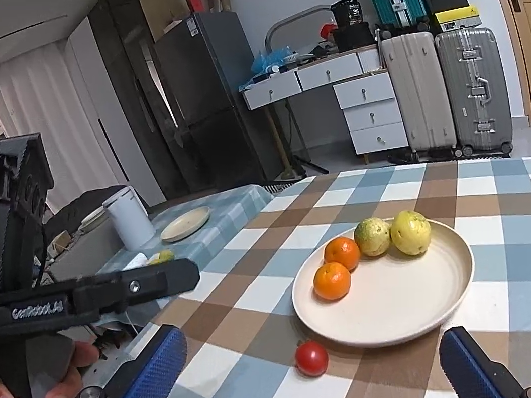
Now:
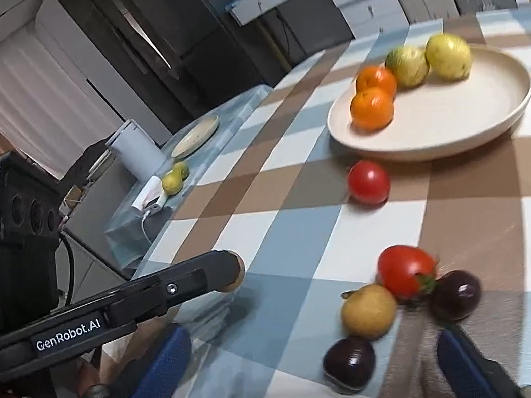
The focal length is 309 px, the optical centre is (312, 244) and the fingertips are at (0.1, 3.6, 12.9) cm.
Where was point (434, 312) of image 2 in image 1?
out of view
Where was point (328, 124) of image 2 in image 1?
[294, 285]
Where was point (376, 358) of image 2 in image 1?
out of view
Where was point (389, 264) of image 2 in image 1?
out of view
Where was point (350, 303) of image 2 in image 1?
out of view
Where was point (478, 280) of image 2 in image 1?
out of view
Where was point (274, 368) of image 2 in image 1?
out of view
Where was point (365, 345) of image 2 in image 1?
out of view
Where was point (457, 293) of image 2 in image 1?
out of view
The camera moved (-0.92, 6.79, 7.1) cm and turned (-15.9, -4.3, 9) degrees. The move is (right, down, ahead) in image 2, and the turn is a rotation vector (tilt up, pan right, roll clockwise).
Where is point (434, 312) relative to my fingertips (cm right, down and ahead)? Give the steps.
Match in image 1: out of view, so can't triangulate
Depth ≈ 14.2 cm
Right of the camera ≈ 6.1 cm
Down from the camera ≈ 3.4 cm
From the fingertips = (right, down, depth) − fingertips = (6.1, 3.4, 14.2) − (0.1, 3.6, 12.9) = (6.0, -0.2, 1.3) cm
Is that point where the fingertips would close? no
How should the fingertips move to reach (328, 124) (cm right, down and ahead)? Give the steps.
Match in image 1: (294, 285)
Lens distortion: too large to triangulate
Depth ≈ 27.4 cm
Right of the camera ≈ 1.5 cm
Down from the camera ≈ -11.2 cm
From the fingertips = (right, down, depth) − fingertips = (1.5, -11.2, 27.4) − (0.1, 3.6, 12.9) = (1.4, -14.8, 14.5) cm
Is that point where the fingertips would close? no
